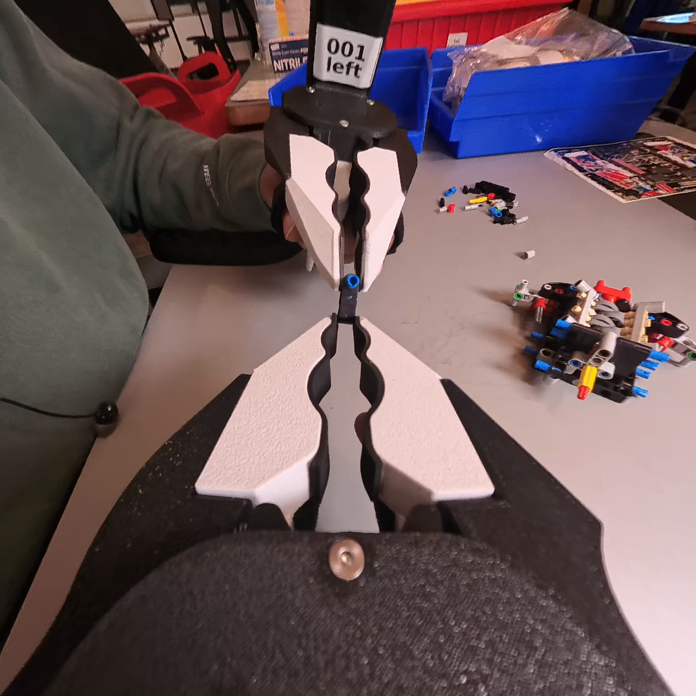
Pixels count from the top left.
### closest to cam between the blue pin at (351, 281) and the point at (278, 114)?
the blue pin at (351, 281)

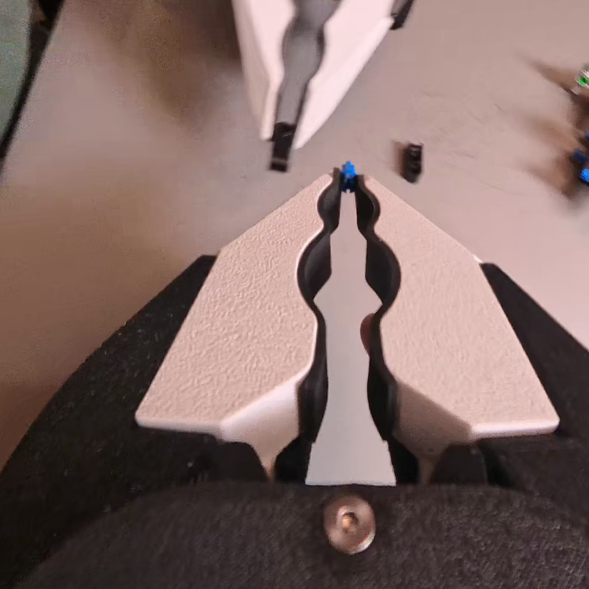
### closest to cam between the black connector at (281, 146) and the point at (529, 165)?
the black connector at (281, 146)

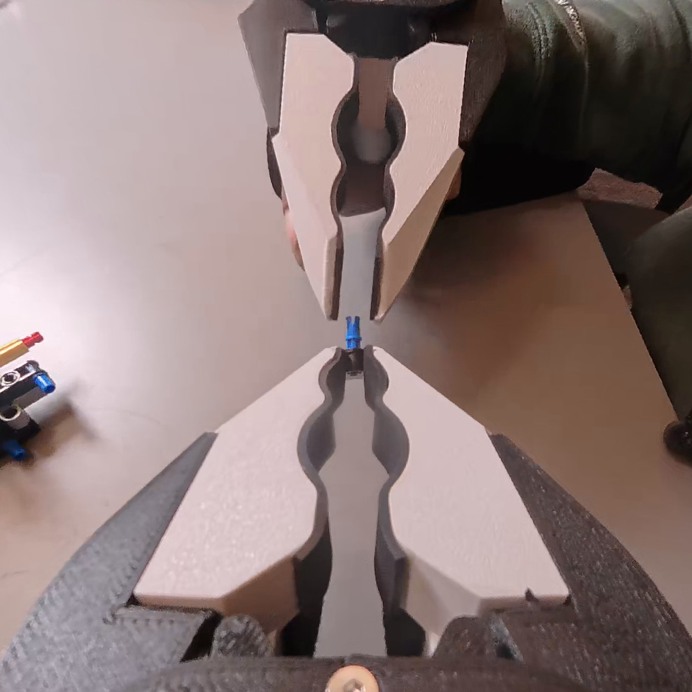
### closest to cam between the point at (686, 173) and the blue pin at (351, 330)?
the blue pin at (351, 330)

